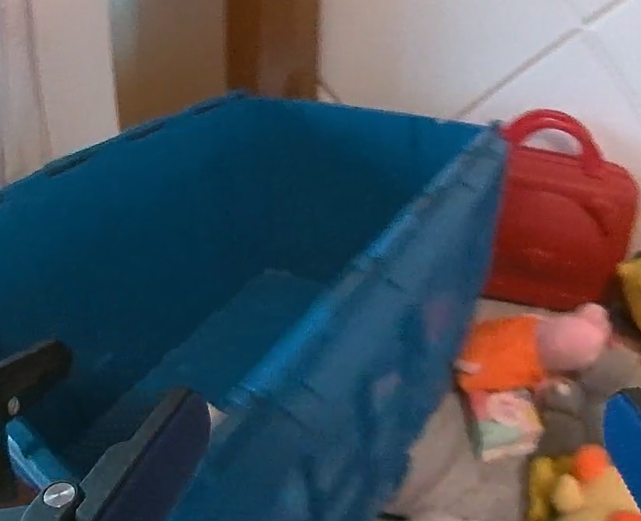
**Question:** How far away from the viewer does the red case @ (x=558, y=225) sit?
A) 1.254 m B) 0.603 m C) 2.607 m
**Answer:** B) 0.603 m

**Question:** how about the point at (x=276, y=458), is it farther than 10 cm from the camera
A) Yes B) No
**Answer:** A) Yes

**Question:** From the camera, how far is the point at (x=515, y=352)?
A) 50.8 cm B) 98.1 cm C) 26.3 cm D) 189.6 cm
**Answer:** A) 50.8 cm

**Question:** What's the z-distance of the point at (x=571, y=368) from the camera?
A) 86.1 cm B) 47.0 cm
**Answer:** B) 47.0 cm

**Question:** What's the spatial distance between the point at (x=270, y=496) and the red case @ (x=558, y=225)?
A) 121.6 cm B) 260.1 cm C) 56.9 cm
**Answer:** C) 56.9 cm

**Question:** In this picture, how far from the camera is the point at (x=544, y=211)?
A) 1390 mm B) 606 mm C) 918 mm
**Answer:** B) 606 mm

